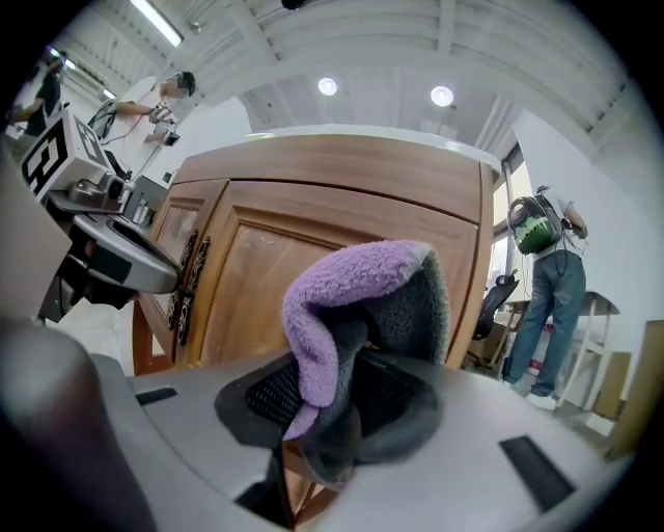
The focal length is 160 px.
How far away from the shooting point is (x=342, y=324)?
0.090 metres

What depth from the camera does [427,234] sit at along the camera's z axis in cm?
9.9

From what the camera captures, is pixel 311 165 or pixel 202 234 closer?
pixel 311 165

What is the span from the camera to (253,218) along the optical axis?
14.4 centimetres

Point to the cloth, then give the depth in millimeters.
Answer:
[358, 311], 94 millimeters

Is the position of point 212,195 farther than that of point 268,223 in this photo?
Yes

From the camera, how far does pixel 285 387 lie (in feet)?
0.218

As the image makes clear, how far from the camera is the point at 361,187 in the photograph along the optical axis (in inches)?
4.63

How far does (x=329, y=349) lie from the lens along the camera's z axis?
0.071 metres

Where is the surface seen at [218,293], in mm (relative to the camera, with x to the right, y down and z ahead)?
(-123, 27, 146)

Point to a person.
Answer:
(551, 302)

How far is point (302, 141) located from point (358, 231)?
5.15 inches

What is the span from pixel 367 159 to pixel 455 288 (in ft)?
0.413

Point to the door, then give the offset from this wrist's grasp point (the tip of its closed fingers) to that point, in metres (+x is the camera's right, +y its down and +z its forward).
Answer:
(289, 260), offset (-0.029, -0.060, 0.023)

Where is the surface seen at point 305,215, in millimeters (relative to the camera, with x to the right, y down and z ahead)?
(-23, -44, 126)

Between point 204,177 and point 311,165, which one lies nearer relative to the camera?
point 311,165

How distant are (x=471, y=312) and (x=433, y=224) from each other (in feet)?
0.217

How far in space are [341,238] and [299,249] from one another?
0.123 feet

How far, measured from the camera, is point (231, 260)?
14.8 centimetres

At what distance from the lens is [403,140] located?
0.117 m
